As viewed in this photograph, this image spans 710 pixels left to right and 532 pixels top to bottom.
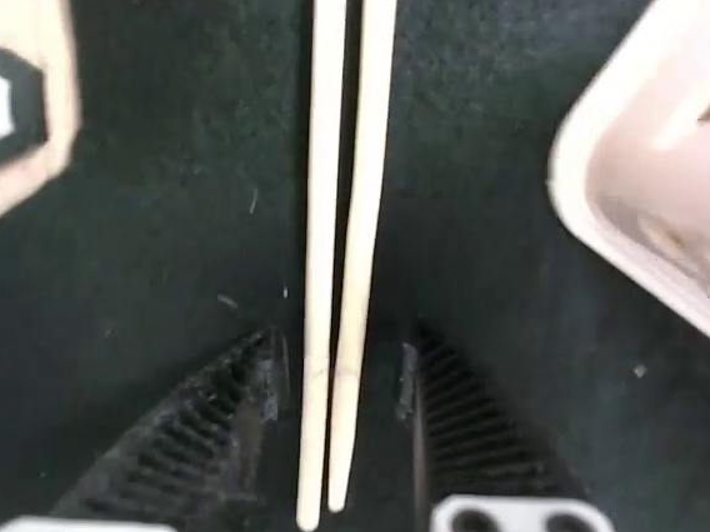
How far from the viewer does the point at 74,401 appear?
0.127 m

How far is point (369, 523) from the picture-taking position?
148mm

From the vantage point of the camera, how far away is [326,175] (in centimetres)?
11.7

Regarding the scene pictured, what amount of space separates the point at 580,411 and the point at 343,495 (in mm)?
64

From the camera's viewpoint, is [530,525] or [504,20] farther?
[504,20]

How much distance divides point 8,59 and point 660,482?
185 mm

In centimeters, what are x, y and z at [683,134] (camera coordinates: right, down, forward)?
(5.8, -2.3, 10.3)

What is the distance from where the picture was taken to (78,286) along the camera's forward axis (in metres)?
0.119

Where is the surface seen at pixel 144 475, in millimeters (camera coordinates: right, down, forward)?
(-33, 33, 87)

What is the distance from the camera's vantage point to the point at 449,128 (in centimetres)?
12.1

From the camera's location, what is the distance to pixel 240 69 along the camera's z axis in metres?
0.112

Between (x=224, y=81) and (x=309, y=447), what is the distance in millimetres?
85

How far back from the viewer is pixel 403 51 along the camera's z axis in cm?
11.5

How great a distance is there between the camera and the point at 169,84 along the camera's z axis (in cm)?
11.1

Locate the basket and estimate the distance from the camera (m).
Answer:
[651, 192], 0.103 m

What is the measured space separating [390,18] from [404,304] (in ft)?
0.198

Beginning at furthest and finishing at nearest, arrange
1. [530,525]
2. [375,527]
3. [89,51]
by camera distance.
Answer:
1. [375,527]
2. [89,51]
3. [530,525]

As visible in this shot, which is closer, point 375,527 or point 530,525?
point 530,525
